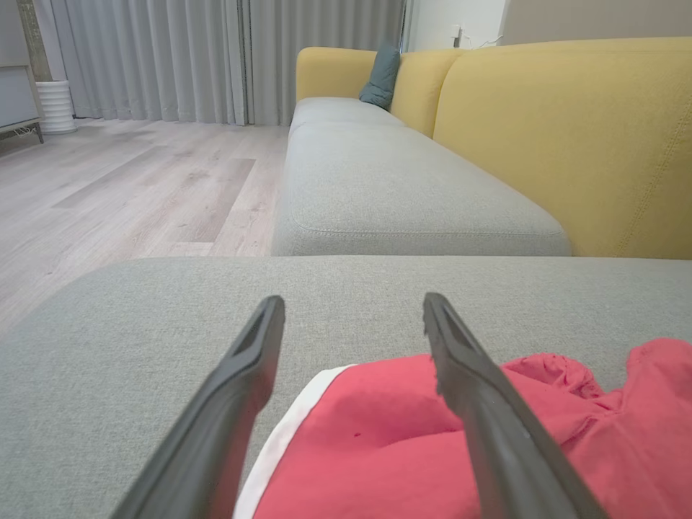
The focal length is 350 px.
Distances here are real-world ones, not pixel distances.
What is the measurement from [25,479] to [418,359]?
23.8 cm

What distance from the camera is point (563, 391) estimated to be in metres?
0.199

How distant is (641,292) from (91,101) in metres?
4.279

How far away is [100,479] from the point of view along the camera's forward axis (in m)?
0.185

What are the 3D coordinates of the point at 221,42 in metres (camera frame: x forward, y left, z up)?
(3.189, 1.108, 1.942)

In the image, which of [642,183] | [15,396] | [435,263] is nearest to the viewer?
[15,396]

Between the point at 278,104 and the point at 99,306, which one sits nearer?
the point at 99,306

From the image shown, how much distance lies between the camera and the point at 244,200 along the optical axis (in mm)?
1653

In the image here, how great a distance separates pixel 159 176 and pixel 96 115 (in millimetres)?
2225

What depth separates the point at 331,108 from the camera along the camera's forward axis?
195.4 cm

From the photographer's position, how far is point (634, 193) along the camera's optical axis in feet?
1.950

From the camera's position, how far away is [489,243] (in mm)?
629

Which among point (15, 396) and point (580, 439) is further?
point (15, 396)

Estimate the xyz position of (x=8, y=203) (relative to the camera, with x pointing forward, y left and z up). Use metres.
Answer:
(1.474, 1.441, 0.240)

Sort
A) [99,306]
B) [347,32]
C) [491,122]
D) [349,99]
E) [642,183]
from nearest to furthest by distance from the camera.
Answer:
[99,306] < [642,183] < [491,122] < [349,99] < [347,32]

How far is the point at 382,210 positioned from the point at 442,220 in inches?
4.30

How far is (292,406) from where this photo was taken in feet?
0.706

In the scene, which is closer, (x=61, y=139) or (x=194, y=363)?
(x=194, y=363)

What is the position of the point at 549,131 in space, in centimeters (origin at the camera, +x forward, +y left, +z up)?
(80.1, -46.7, 29.4)

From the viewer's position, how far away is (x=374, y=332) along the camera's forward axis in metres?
0.296

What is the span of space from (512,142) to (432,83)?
31.35 inches

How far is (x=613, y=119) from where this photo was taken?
0.630 meters

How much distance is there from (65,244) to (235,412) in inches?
57.59
